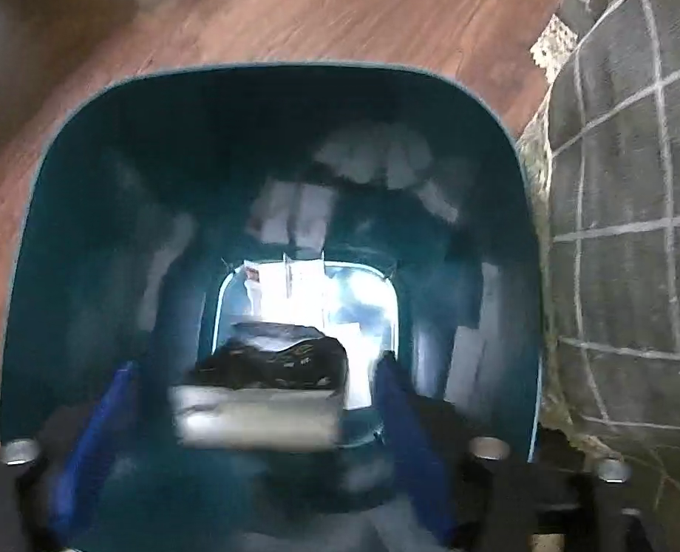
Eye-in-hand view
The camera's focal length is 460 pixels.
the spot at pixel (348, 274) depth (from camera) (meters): 0.45
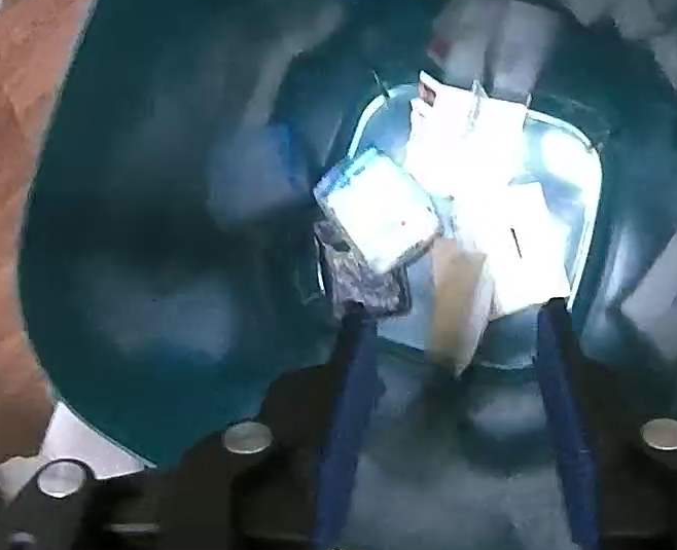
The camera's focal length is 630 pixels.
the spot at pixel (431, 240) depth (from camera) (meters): 0.41
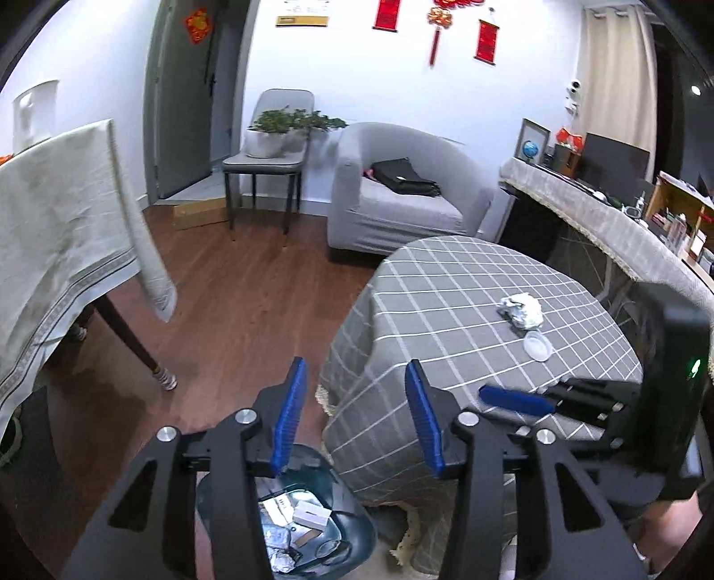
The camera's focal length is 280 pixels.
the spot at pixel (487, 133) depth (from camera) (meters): 1.38
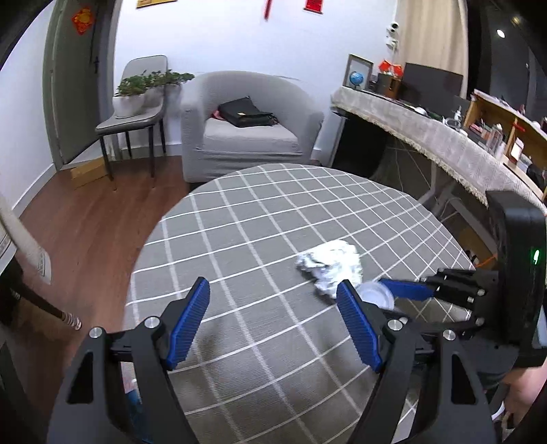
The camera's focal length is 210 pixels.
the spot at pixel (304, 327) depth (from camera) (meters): 0.15
